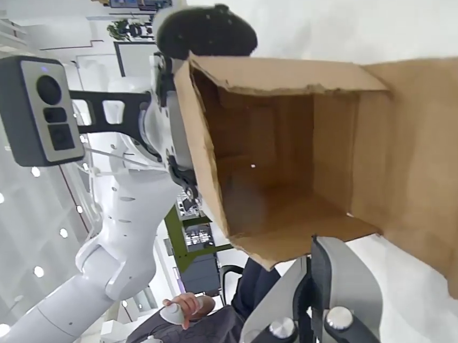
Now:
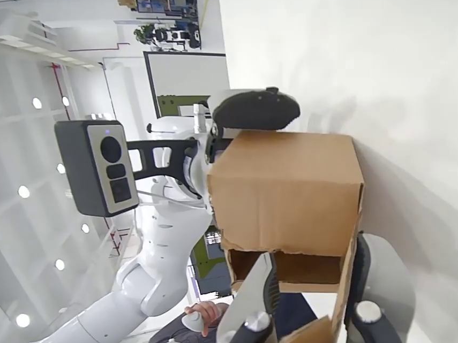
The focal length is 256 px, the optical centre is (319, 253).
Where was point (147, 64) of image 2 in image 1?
[118, 54]
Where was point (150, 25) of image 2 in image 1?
[124, 20]
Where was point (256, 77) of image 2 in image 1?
hidden
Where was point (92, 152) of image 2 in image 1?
[26, 90]
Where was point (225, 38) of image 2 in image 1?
hidden
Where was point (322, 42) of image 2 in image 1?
out of view
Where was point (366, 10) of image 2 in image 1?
out of view
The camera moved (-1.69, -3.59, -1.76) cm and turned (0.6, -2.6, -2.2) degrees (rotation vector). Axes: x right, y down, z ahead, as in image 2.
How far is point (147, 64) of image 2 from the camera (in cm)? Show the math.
Same point in image 1: (118, 54)
Lens distortion: too large to triangulate
Depth ~ 126.4 cm
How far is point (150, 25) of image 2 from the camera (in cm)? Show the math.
Same point in image 1: (124, 20)
Lens distortion: too large to triangulate
Depth ~ 412.3 cm
